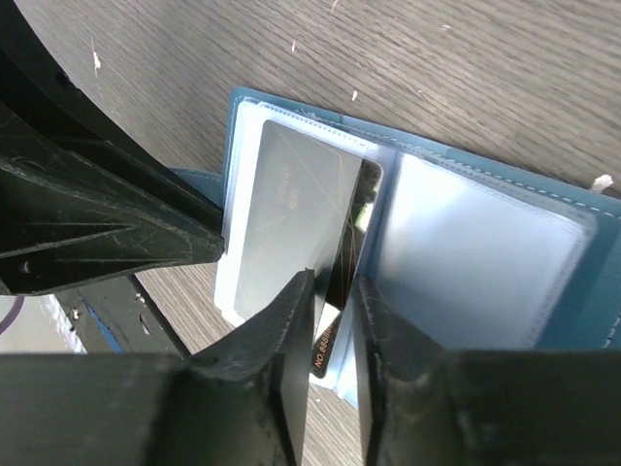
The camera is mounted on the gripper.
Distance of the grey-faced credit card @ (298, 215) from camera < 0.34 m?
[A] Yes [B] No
[A] Yes
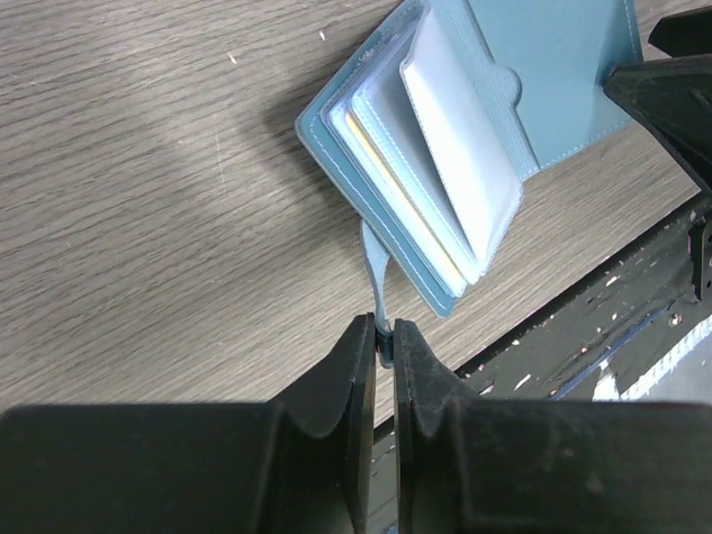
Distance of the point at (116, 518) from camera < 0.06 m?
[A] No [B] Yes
[B] Yes
